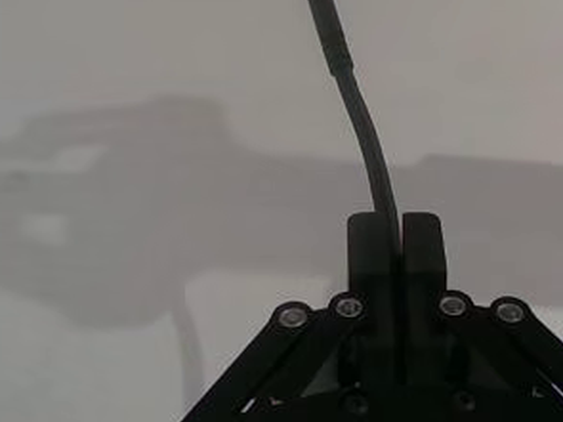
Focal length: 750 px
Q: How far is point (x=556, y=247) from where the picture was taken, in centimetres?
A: approx. 28.1 centimetres
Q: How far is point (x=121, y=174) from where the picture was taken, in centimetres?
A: approx. 29.8 centimetres
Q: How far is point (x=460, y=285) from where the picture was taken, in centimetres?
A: approx. 27.1 centimetres
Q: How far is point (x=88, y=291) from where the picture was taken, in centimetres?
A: approx. 26.6 centimetres
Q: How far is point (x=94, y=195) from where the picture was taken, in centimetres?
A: approx. 29.2 centimetres
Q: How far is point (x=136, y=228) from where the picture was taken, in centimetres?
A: approx. 28.3 centimetres
